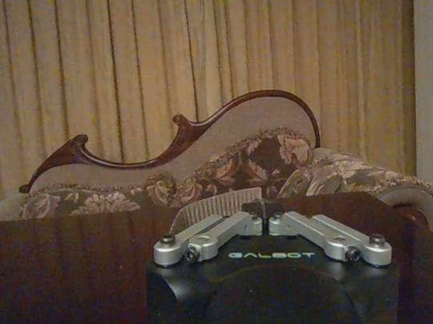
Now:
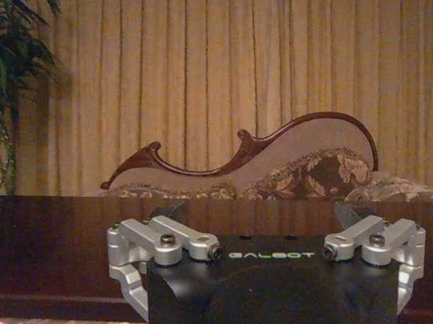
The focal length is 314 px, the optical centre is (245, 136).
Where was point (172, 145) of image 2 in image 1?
[105, 136]
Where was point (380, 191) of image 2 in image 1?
[319, 173]
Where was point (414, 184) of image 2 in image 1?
[353, 160]
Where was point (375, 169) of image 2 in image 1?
[317, 146]
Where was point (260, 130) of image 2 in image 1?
[199, 113]
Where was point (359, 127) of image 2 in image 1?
[300, 104]
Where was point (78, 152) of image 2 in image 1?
out of view
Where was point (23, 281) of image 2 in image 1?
out of view
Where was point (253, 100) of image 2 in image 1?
[190, 80]
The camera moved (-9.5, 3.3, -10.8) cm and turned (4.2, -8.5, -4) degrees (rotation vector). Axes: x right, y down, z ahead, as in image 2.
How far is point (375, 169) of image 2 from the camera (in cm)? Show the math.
Match in image 1: (317, 146)
Lens distortion: small
Without the rotation = (317, 146) rotated by (-4.2, 8.5, 4) degrees = (367, 177)
Disparity in x = 367 - 375 = -8 px, too small to triangulate
Estimated depth ~ 188.5 cm
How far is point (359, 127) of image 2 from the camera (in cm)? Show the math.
Match in image 1: (300, 104)
Lens distortion: small
Without the rotation = (300, 104) rotated by (-4.2, 8.5, 4) degrees = (351, 132)
Disparity in x = 351 - 359 = -8 px, too small to triangulate
Estimated depth ~ 189.3 cm
